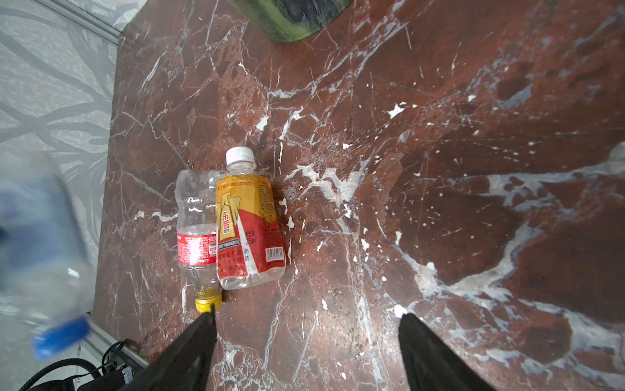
Ignoring the half of the frame that the yellow cap at pixel (x=202, y=303) is in, which half remains to look at, left or right? Answer: right
To push the yellow cap at pixel (x=202, y=303) aside, should the gripper travel along the left or right part of the frame? Answer: left
